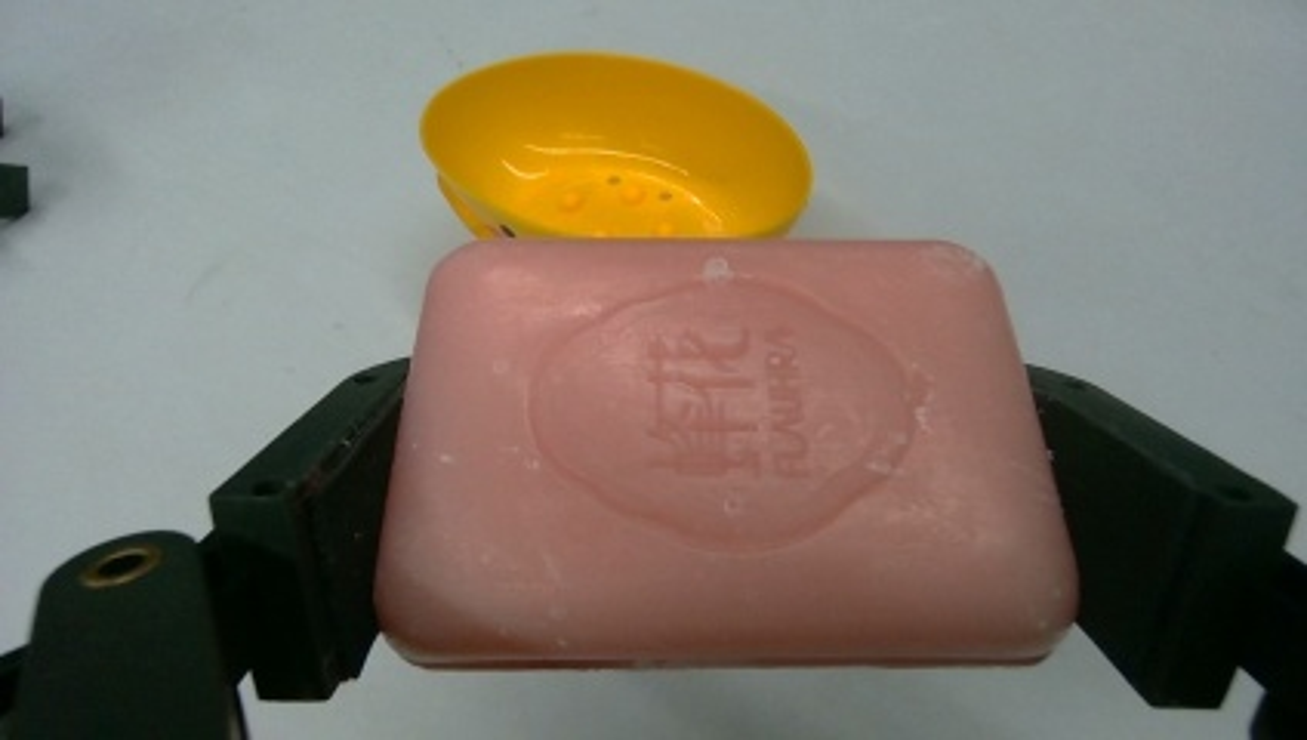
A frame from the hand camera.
Operator: Please work out how wide the pink soap bar is. Answer in mm.
Robot: 51 mm
Operator: What's the end-to-end length of the pink soap bar, in mm?
Robot: 74 mm
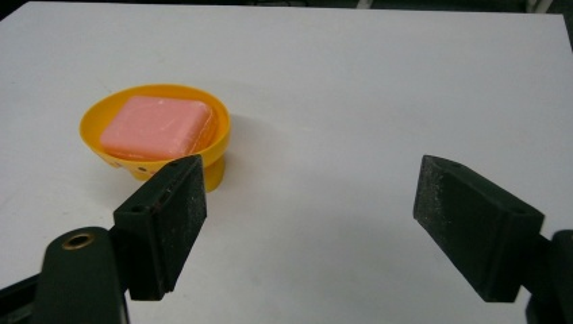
Operator: What's the end-to-end length of the pink soap, in mm?
Robot: 81 mm
